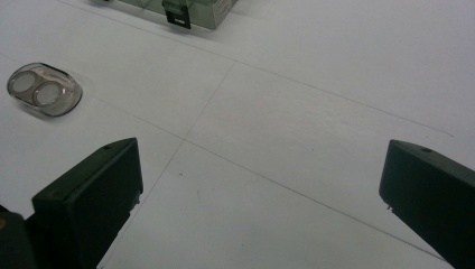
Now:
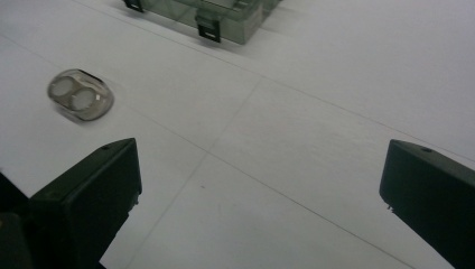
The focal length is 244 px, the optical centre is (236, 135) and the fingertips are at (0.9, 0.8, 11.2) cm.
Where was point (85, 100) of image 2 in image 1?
[50, 94]
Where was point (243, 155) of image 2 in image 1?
[220, 139]
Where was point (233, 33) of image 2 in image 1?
[203, 18]
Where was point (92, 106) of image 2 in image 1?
[59, 100]
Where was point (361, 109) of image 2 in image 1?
[335, 88]
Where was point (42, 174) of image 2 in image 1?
[8, 175]
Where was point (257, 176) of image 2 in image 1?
[234, 159]
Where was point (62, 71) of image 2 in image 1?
[22, 65]
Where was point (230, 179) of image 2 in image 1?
[207, 165]
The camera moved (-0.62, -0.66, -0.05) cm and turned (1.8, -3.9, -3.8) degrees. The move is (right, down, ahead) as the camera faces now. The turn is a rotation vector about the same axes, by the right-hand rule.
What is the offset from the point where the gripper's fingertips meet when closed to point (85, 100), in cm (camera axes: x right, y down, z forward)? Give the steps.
Match in image 1: (50, 94)
Lens distortion: small
Corrected for the turn = (50, 94) rotated by (-1.8, 3.9, 3.8) degrees = (79, 93)
Parallax in y = 93 - 100 = -7 px, too small to triangulate
Estimated depth ~ 22.1 cm
Right of the camera = (x - centre x) * depth / focal length = (85 - 236) * 22.1 / 244 = -13.7 cm
Down from the camera = (y - centre y) * depth / focal length = (100 - 135) * 22.1 / 244 = -3.2 cm
Offset = (right, down, depth) - fingertips = (-13.7, -3.2, 22.1) - (0.9, 0.8, 11.2) = (-14.6, -4.0, 10.9) cm
Is that point where the fingertips would close? no
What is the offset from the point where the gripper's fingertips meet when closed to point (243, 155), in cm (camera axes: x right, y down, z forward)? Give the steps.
Match in image 1: (220, 139)
Lens distortion: small
Corrected for the turn = (220, 139) rotated by (-1.8, 3.9, 3.8) degrees = (236, 146)
Parallax in y = 146 - 155 = -9 px, too small to triangulate
Estimated depth ~ 19.9 cm
Right of the camera = (x - centre x) * depth / focal length = (243 - 236) * 19.9 / 244 = 0.6 cm
Down from the camera = (y - centre y) * depth / focal length = (155 - 135) * 19.9 / 244 = 1.6 cm
Offset = (right, down, depth) - fingertips = (0.6, 1.6, 19.9) - (0.9, 0.8, 11.2) = (-0.3, 0.8, 8.7) cm
Is that point where the fingertips would close? no
